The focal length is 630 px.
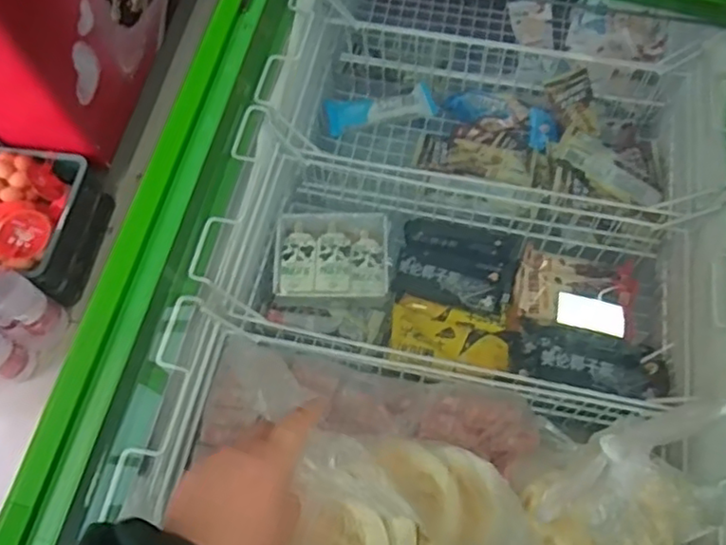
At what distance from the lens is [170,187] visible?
29.76 inches

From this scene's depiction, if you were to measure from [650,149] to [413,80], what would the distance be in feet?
1.421

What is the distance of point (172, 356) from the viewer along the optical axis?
0.738 m

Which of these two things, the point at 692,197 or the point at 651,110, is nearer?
the point at 692,197

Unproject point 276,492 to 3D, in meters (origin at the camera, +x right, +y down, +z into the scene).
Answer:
(-0.057, 0.146, 0.425)

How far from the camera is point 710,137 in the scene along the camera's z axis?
0.882 metres

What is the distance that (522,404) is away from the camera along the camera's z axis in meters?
0.791

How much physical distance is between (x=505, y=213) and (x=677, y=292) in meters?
0.276

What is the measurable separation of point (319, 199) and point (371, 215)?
0.391 feet

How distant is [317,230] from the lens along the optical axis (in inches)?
39.11

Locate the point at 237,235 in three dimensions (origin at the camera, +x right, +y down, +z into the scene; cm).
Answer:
(-16.7, -4.9, 85.8)

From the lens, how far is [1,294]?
1.329 metres

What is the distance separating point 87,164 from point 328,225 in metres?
0.806

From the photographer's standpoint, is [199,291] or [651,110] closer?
[199,291]

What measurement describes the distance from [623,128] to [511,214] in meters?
0.279

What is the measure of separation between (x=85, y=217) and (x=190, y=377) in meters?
0.902

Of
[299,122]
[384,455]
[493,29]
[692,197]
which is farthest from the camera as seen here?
[493,29]

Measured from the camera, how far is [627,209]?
934 mm

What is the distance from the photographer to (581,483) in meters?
0.444

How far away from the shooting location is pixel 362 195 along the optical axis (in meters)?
1.052

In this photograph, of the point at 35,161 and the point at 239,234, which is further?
the point at 35,161

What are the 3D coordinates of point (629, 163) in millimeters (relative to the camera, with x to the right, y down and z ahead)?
(441, -179, 1029)

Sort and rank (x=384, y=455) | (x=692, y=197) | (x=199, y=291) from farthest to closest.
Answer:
(x=692, y=197) → (x=199, y=291) → (x=384, y=455)
